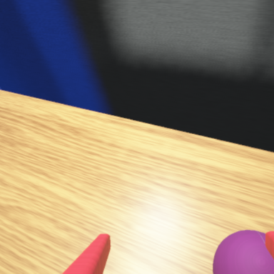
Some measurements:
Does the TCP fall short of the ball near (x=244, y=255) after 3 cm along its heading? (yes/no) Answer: yes
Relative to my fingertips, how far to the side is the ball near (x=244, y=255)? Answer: right 4.3 cm
